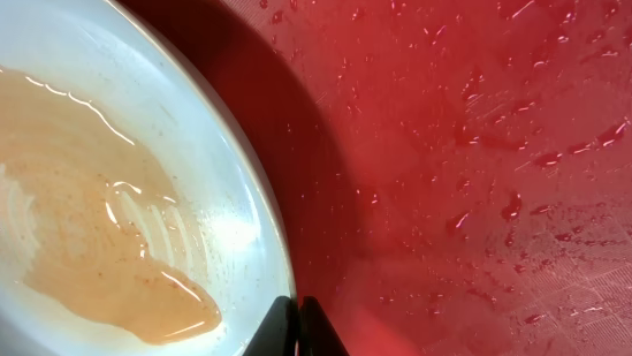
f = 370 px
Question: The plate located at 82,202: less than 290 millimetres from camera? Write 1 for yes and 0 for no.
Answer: 1

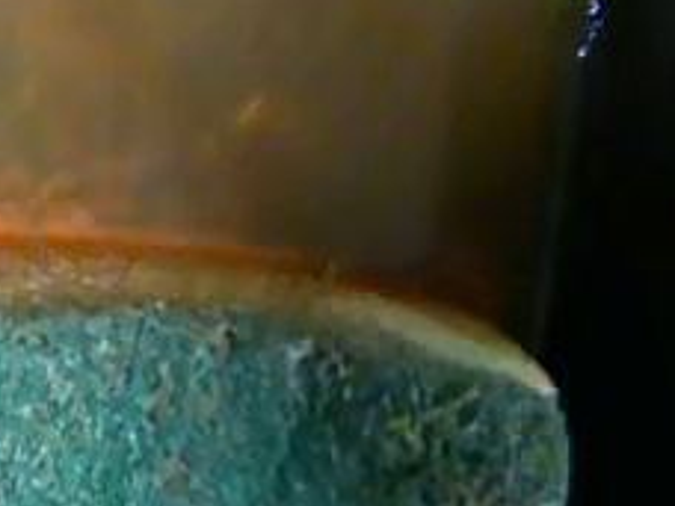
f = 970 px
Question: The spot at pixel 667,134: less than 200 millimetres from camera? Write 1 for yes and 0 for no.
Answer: 1

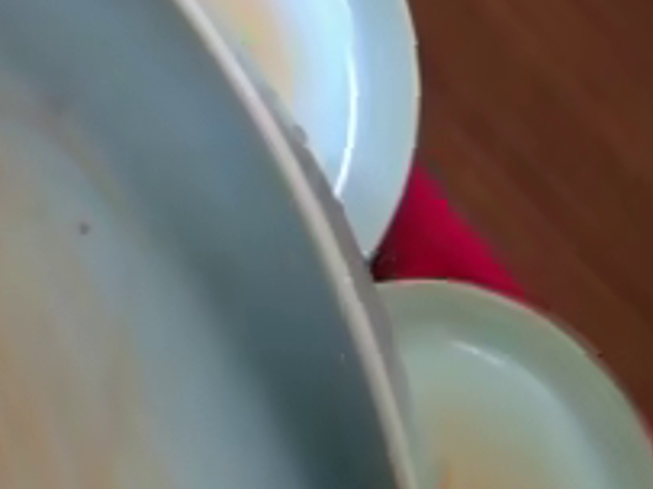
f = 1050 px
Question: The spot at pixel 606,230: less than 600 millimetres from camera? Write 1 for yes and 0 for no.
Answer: 1

